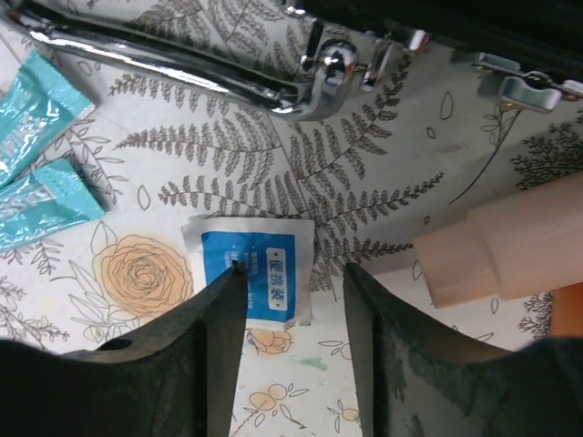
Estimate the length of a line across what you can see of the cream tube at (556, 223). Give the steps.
True size ~ 3.1 cm
Opposite edges: (543, 185), (577, 282)
Apparent size = sqrt((577 - 543)**2 + (282 - 185)**2) = 103 px
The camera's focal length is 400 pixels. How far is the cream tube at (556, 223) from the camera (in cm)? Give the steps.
Depth = focal length * true size / apparent size = 400 * 3.1 / 103 = 12.0 cm
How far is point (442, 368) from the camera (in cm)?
5.1
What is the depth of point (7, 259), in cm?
16.0
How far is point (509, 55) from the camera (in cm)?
8.3
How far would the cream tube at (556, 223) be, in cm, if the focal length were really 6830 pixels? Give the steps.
Depth = focal length * true size / apparent size = 6830 * 3.1 / 103 = 205.6 cm
